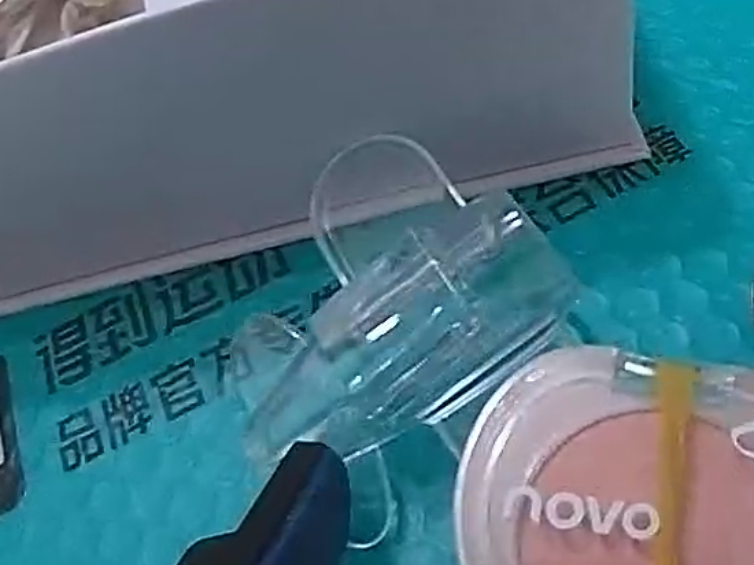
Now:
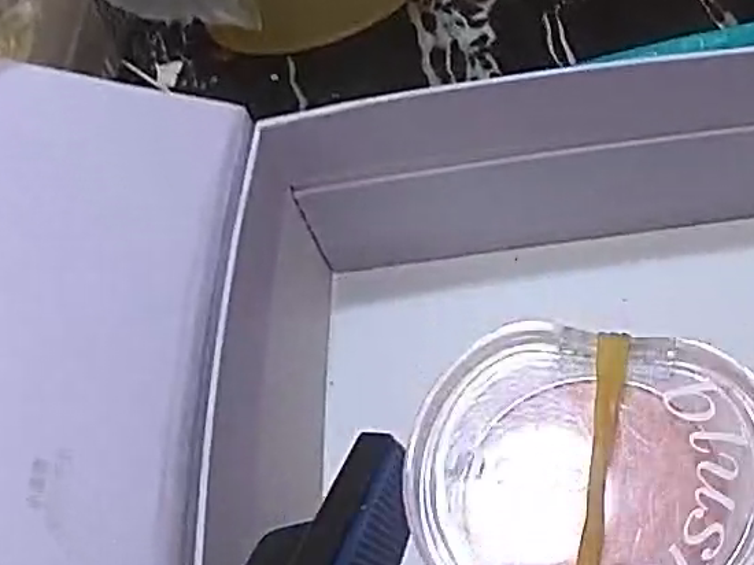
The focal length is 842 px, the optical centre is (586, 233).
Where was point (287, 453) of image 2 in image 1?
out of view
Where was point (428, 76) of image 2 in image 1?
out of view
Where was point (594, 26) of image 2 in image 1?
out of view
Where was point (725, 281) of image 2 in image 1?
out of view
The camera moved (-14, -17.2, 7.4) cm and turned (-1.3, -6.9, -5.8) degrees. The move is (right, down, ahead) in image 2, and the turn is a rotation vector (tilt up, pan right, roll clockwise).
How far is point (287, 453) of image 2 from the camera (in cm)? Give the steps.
Match in image 1: out of view, so can't triangulate
Estimated depth ≈ 16.1 cm
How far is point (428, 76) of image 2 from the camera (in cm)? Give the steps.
Match in image 1: out of view, so can't triangulate
Estimated depth ≈ 27.6 cm
